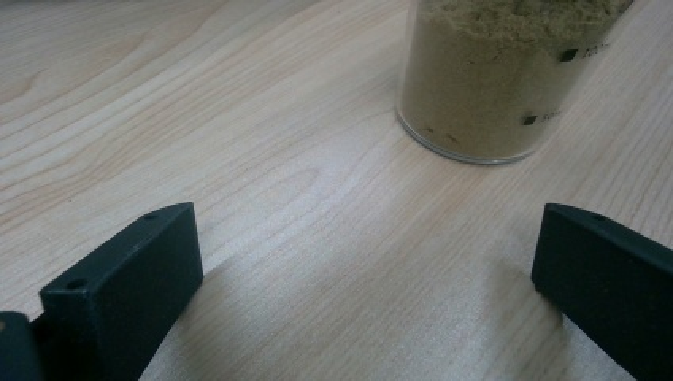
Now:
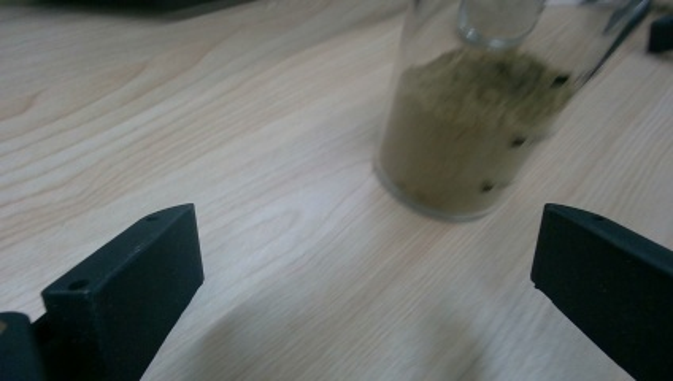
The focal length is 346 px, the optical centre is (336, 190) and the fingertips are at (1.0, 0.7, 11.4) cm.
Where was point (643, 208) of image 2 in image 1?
out of view
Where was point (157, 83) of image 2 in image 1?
[157, 53]
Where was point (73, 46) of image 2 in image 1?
[69, 26]
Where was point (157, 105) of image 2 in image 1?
[159, 75]
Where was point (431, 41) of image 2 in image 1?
out of view
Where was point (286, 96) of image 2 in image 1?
[294, 53]
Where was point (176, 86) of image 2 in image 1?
[177, 54]
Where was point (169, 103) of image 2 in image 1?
[171, 72]
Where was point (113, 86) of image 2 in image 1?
[112, 60]
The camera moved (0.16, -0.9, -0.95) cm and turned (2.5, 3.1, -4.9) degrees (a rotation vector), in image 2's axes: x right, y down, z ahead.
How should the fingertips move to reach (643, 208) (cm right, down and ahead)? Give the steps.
Match in image 1: out of view, so can't triangulate
Depth ≈ 12.0 cm
Right of the camera ≈ 10.8 cm
Down from the camera ≈ 0.6 cm
Offset = (right, down, depth) - fingertips = (10.8, 0.6, 12.0) - (1.0, 0.7, 11.4) = (9.8, -0.1, 0.6) cm
If I closed now, would that point be between the fingertips? no
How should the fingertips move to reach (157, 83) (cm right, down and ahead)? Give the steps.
Match in image 1: (157, 53)
Lens distortion: small
Without the rotation = (157, 53) rotated by (-2.5, -3.1, 4.9) degrees = (148, 51)
Parallax in y = 51 - 83 = -32 px
Pixels from centre = 51 - 190 = -139 px
Depth = (focal length · move down - pixels from centre · move ahead) / parallax = (346 · (-0.9) - (-139) · (-0.95)) / (-32) = (-311.4 - 132.05) / (-32) = -443.45 / (-32) = 13.9 cm
Right of the camera = (x - centre x) · depth / focal length = (157 - 336) · 13.9 / 346 = -7.2 cm
Down from the camera = (y - centre y) · depth / focal length = (83 - 190) · 13.9 / 346 = -4.3 cm
Offset = (right, down, depth) - fingertips = (-7.2, -4.3, 13.9) - (1.0, 0.7, 11.4) = (-8.2, -5.0, 2.5) cm
If I closed now, would that point be between the fingertips? no
